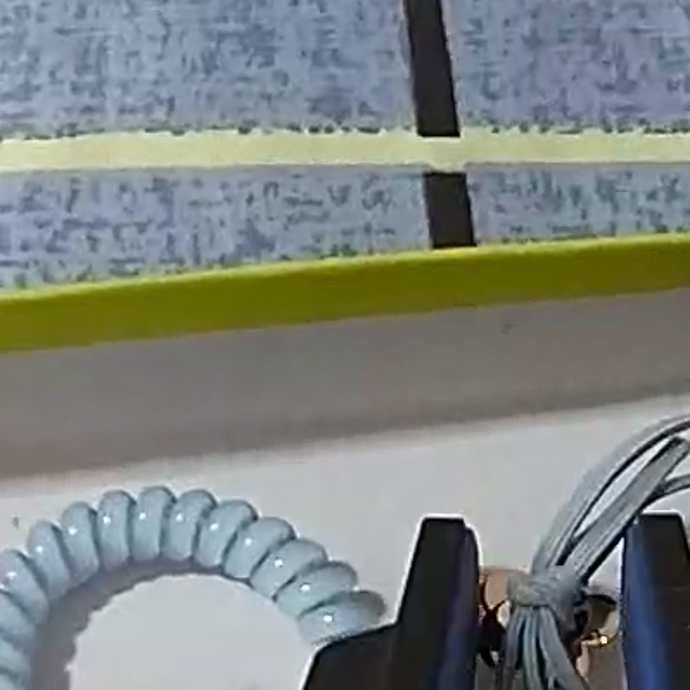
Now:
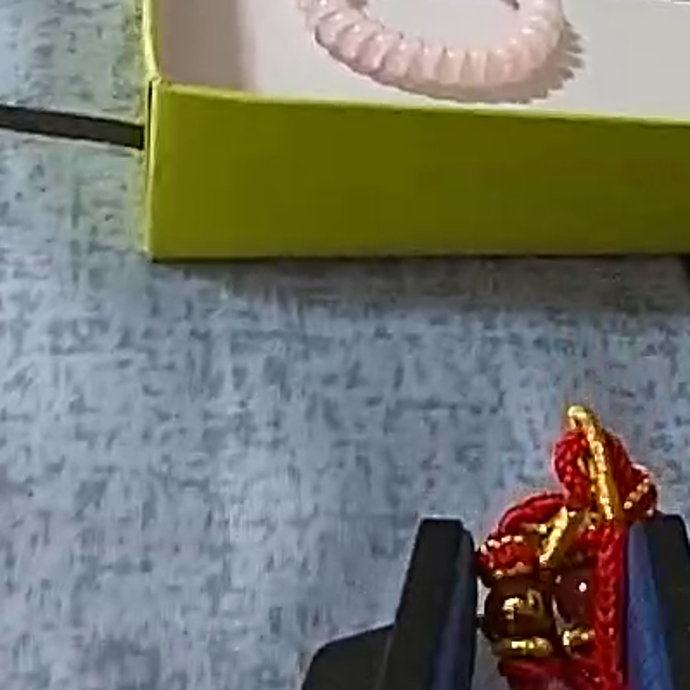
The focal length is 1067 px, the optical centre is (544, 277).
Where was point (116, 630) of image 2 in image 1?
out of view
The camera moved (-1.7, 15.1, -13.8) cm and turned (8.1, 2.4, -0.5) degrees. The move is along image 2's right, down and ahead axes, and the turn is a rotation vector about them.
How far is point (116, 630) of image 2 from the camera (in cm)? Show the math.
Same point in image 1: out of view, so can't triangulate
Estimated depth ≈ 12.0 cm
